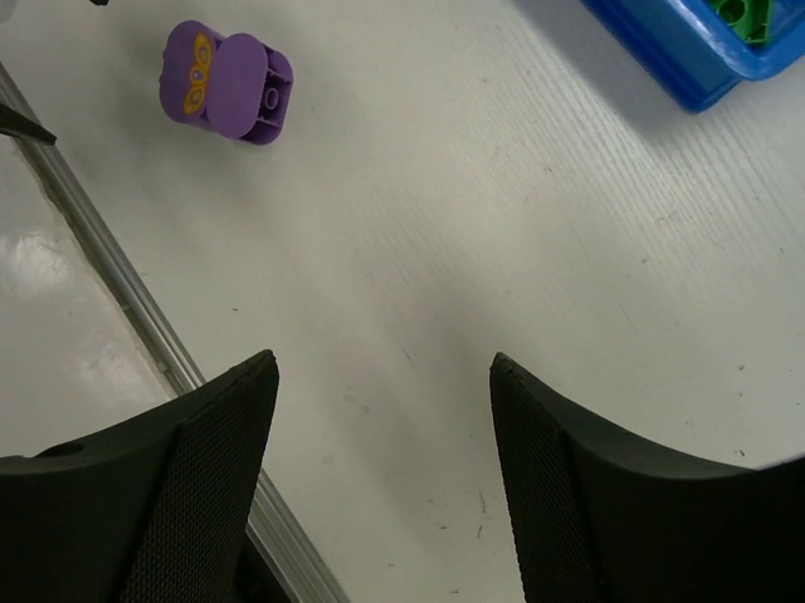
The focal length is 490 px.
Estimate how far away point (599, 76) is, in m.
0.276
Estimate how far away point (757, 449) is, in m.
0.285
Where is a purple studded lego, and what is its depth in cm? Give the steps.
Position in the image: (224, 87)
Endpoints: (164, 67), (288, 98)
Apparent size = sqrt((288 - 164)^2 + (98 - 67)^2) = 128 px
Real size ≈ 8.2 cm
Depth = focal length * real size / apparent size = 490 * 8.2 / 128 = 31.4 cm
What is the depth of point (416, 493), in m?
0.353
